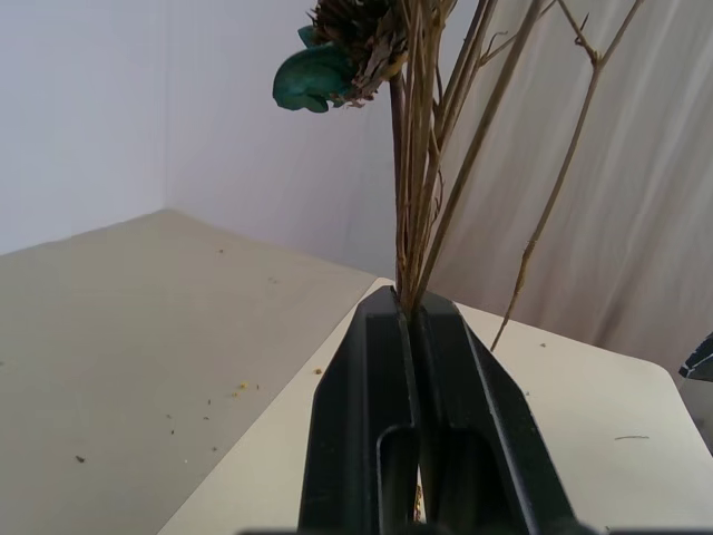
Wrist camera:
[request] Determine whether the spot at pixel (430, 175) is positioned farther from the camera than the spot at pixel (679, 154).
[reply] No.
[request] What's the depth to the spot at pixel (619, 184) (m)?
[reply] 1.18 m.
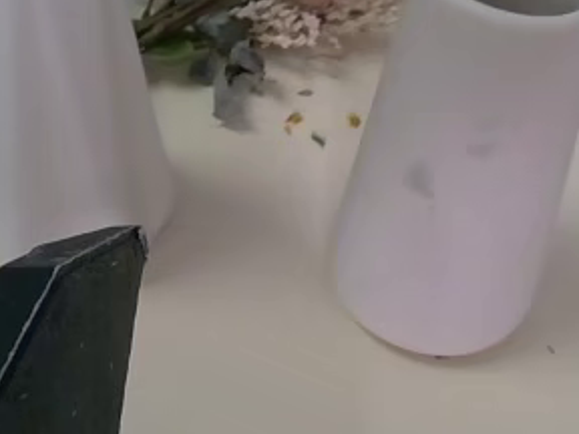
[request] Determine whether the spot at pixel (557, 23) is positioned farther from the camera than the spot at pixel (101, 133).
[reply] No.
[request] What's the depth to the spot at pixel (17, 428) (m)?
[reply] 0.07 m.
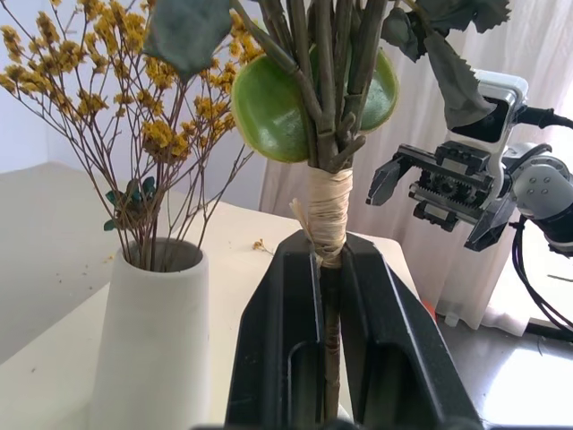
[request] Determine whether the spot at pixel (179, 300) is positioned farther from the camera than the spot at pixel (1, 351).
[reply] No.
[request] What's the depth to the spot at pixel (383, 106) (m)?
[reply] 0.09 m.
